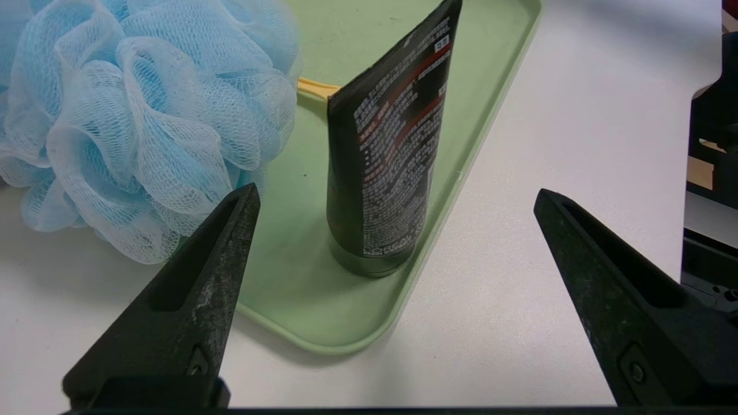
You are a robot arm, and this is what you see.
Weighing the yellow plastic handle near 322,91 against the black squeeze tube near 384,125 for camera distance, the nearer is the black squeeze tube.
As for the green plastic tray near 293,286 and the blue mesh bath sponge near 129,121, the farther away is the green plastic tray.
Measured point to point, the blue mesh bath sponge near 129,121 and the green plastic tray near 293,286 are 4.2 inches apart.
